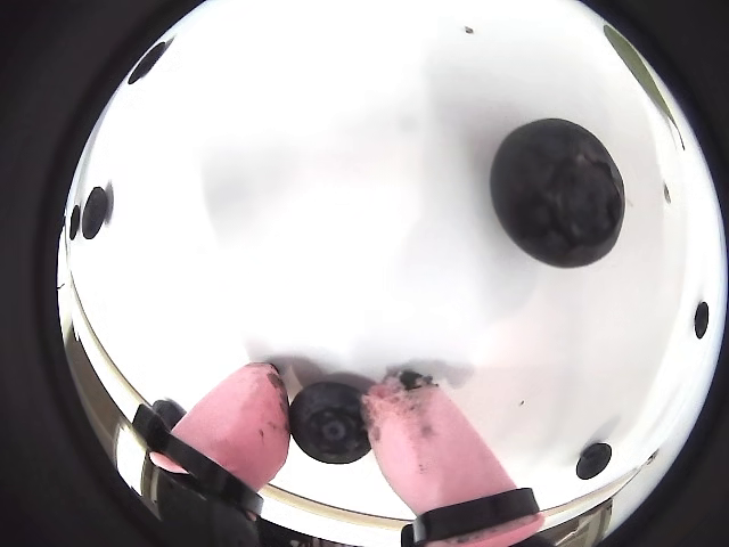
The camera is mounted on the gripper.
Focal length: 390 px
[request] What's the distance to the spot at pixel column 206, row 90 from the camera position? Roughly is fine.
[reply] Maybe 13 centimeters.
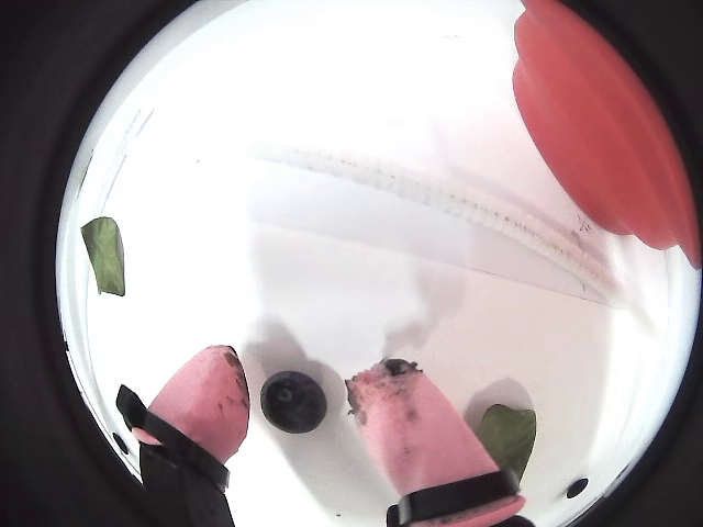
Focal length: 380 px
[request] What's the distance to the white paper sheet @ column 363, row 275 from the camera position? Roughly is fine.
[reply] Maybe 13 centimeters.
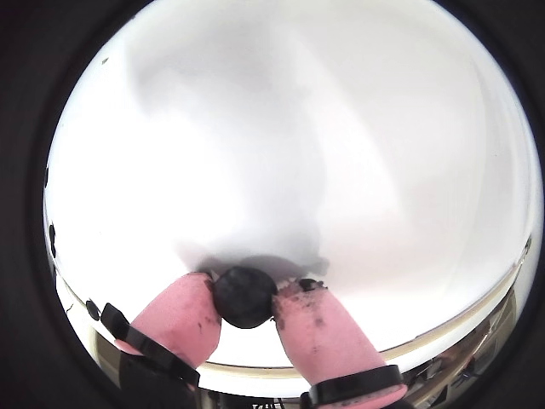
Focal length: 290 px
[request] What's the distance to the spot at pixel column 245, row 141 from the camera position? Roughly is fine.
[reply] Maybe 12 centimeters.
